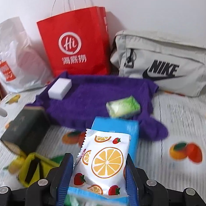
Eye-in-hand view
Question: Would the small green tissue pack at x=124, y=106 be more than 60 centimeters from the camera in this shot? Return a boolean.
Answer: false

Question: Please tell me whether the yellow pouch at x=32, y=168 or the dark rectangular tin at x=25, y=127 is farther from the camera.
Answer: I think the dark rectangular tin.

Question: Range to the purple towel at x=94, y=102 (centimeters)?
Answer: Approximately 39.6 centimeters.

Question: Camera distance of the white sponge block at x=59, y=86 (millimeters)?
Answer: 433 millimeters.

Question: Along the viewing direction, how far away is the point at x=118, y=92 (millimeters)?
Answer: Maybe 423 millimeters.

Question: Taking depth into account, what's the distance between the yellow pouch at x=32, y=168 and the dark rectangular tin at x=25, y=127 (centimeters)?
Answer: About 9.2 centimeters apart.

